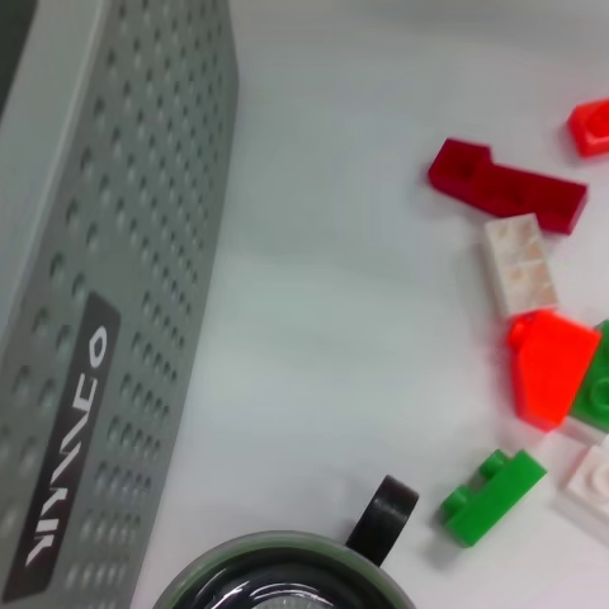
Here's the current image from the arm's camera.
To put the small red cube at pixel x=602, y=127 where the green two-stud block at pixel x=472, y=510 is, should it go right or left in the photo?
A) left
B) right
A
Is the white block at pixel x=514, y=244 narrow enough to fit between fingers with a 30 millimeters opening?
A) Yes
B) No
A
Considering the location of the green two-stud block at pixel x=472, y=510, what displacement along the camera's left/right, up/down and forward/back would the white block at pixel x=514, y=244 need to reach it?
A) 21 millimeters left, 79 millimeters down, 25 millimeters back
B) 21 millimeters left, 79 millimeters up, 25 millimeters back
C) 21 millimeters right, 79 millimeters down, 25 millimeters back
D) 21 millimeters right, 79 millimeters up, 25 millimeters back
A
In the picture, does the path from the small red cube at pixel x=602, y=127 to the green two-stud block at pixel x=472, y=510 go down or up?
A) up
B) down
B
